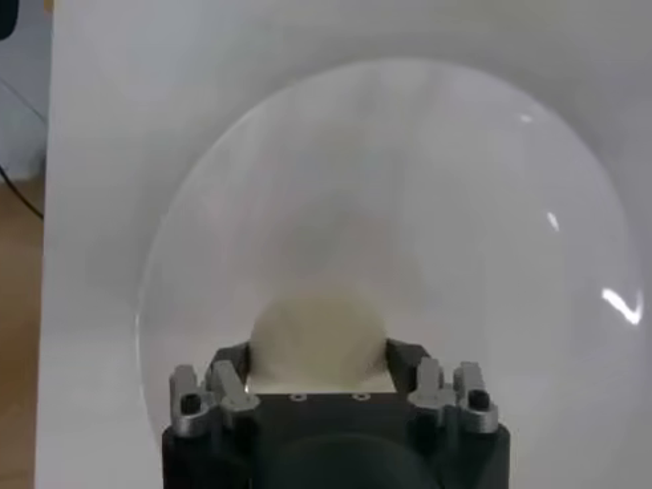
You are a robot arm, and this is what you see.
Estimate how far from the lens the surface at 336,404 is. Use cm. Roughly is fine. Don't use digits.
Sixteen centimetres.
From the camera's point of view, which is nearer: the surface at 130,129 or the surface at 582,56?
The surface at 130,129.
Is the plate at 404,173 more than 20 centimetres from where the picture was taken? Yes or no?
Yes.
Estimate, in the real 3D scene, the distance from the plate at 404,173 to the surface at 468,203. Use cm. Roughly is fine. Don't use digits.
Five centimetres.
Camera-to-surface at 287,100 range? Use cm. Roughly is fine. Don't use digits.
Twenty-three centimetres.
